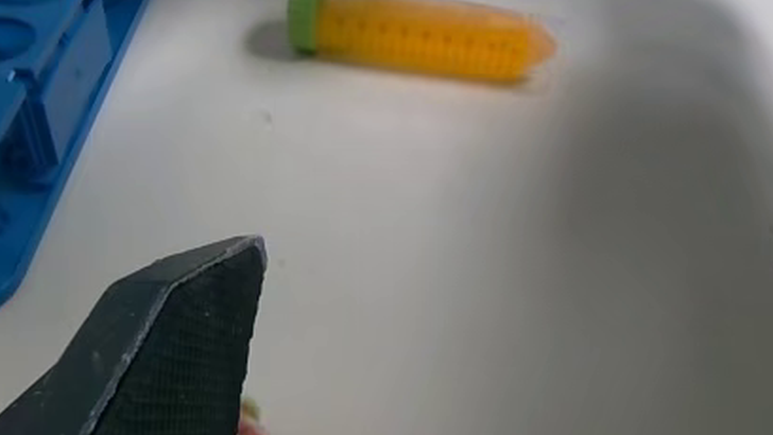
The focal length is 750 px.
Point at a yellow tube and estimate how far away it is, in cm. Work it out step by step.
Pixel: (403, 33)
Opposite edges: (290, 8), (541, 61)
Size in the image = √((541 − 290)² + (61 − 8)²) = 257 px
Real size ≈ 11.0 cm
Distance from the camera = focal length × real size ÷ size in the image = 750 × 11.0 ÷ 257 = 32.1 cm
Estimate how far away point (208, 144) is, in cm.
27.5
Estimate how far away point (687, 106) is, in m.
0.336
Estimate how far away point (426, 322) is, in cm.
22.3
